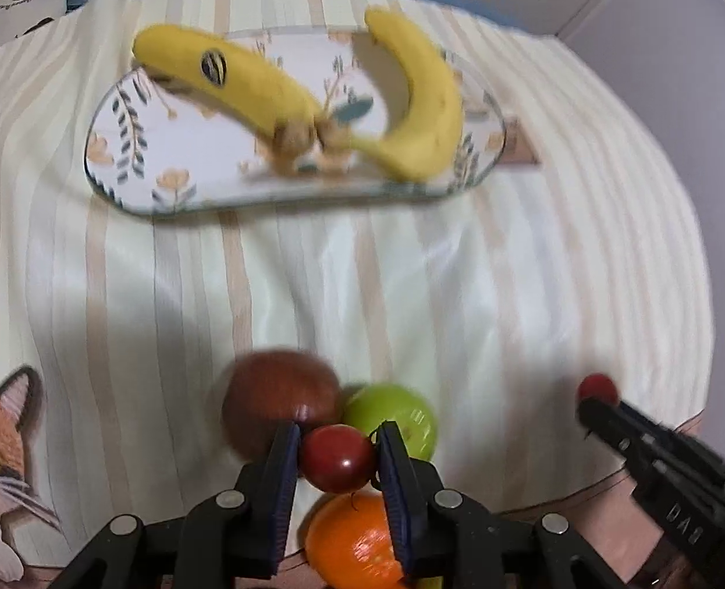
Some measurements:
depth of the small dark red fruit located at (336,457)
Measure in metres. 0.103
depth of the floral plate located at (194,175)
Measure in metres. 0.194
depth of the spot at pixel (454,506)
Measure in metres. 0.071
depth of the spot at pixel (45,393)
Measure in metres. 0.136
depth of the spot at pixel (518,309)
Measure in metres. 0.253
depth of the spot at pixel (545,62)
Measure in metres. 0.379
I'd like the distance from the camera to the spot at pixel (340,536). Measure in metres. 0.162
camera to the spot at pixel (25,261) distance pls
Measure in metres. 0.146
